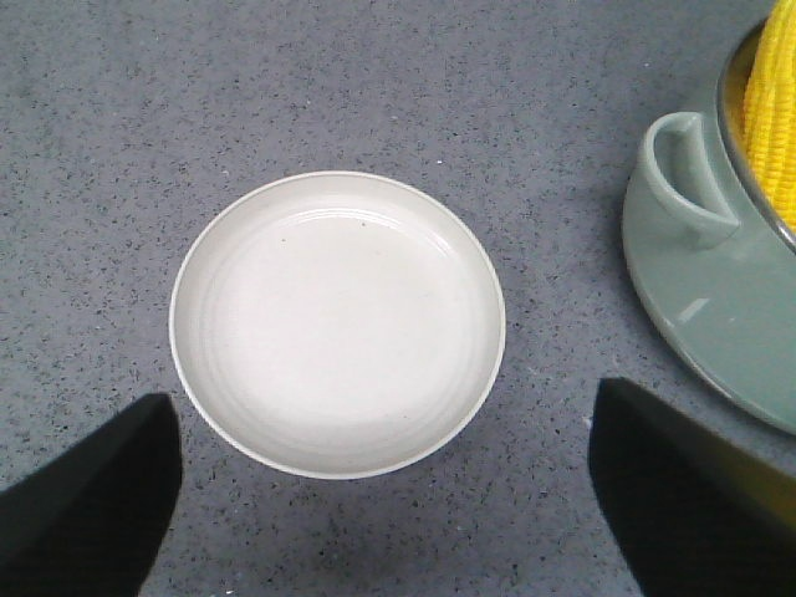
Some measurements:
<question>From the camera's point of view, which way should the gripper move to reach the corn, right or left?
[1] left [2] right</question>
<answer>2</answer>
<question>Which direction, left or right, would the corn travel in this view if relocated to the gripper's other side?
[1] left [2] right</question>
<answer>1</answer>
